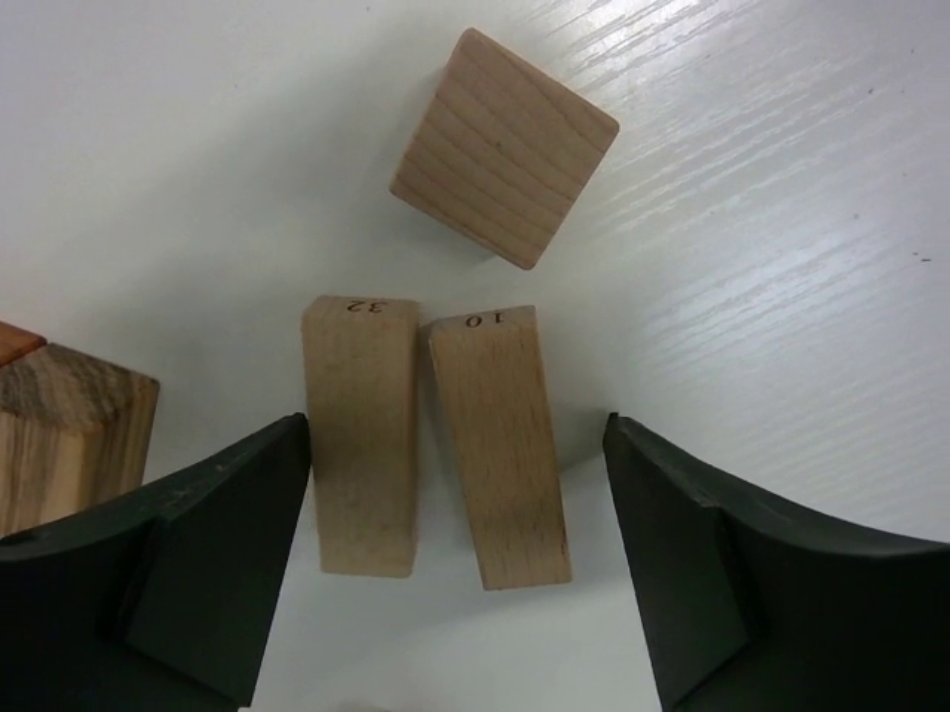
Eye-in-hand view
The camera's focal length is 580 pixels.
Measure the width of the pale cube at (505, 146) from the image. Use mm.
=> Roughly 30 mm.
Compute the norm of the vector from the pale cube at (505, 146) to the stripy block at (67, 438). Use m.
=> About 0.111 m apart.
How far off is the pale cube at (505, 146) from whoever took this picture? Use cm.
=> Around 9.9 cm.
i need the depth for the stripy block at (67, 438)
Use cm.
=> Somewhere near 12.5 cm.
